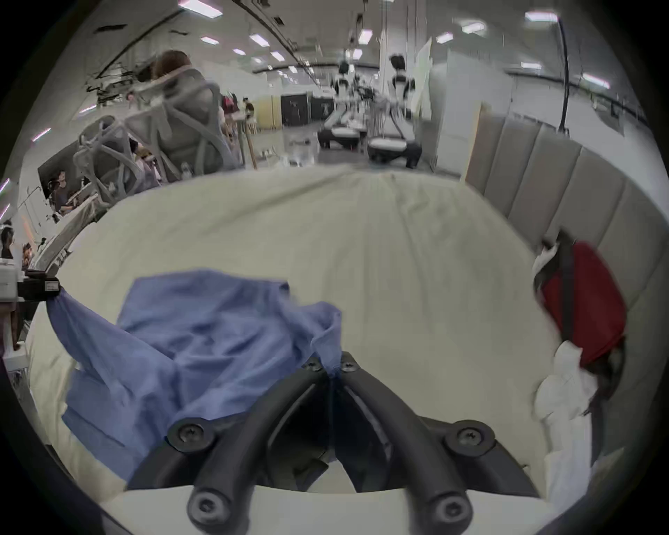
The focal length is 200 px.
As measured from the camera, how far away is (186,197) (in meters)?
0.536

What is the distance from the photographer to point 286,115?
5558 mm

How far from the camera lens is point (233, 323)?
0.195 m

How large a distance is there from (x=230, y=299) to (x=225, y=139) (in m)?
1.080

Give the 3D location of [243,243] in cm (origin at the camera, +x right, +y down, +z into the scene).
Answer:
(-17.6, -4.6, 35.3)

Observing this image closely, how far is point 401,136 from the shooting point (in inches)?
86.07

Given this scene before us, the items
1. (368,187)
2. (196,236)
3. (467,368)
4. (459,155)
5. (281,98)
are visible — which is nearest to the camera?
(467,368)

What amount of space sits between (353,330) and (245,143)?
1.445 m

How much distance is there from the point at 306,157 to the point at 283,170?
2359 millimetres

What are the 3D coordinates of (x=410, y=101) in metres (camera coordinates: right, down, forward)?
(0.988, -2.163, 1.859)

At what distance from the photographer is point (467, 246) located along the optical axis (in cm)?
36.7

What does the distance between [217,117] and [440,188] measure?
105.8 centimetres

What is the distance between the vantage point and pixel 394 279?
0.299 m

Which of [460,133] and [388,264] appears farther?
[460,133]

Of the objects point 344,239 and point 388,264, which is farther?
point 344,239

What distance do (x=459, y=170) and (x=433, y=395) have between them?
9.958ft

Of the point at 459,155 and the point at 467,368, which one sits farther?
the point at 459,155

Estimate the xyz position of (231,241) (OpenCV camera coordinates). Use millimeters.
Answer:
(-205, -52, 359)

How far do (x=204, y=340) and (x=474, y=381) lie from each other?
322 millimetres

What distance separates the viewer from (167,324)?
0.586 ft

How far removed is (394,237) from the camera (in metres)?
0.377

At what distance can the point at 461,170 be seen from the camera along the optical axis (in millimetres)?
2212

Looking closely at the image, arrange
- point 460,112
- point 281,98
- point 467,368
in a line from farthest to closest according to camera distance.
point 281,98 → point 460,112 → point 467,368
